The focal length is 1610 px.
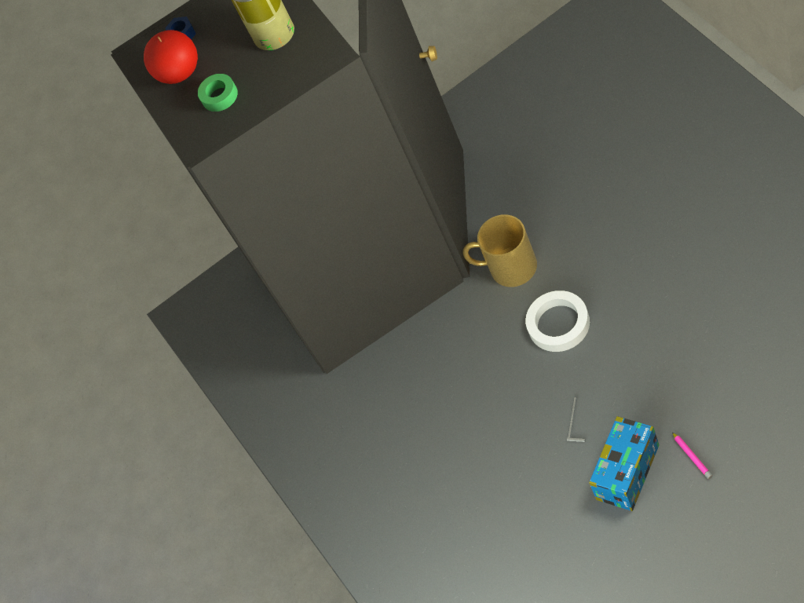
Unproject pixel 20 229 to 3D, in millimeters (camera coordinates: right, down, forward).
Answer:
(-1026, -193, 4331)

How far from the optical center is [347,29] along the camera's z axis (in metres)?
4.38

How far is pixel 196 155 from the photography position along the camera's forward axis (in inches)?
93.93

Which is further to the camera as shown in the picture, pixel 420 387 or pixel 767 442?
pixel 420 387

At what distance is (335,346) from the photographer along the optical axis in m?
2.87

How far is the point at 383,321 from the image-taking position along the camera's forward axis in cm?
289.2

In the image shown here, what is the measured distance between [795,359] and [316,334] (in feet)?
2.68

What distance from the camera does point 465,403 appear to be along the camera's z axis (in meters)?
2.81

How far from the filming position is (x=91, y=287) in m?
4.16

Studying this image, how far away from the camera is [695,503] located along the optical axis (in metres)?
2.60

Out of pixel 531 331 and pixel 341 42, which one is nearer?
pixel 341 42

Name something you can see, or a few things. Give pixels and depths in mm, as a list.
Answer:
- box [624, 463]: 2588 mm

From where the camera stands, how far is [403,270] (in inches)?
110.93

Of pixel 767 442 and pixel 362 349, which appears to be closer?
pixel 767 442

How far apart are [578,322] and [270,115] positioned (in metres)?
0.72

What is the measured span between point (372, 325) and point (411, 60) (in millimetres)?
484

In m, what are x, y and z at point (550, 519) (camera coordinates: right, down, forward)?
(0.245, 0.358, 2.652)

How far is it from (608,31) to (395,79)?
28.75 inches
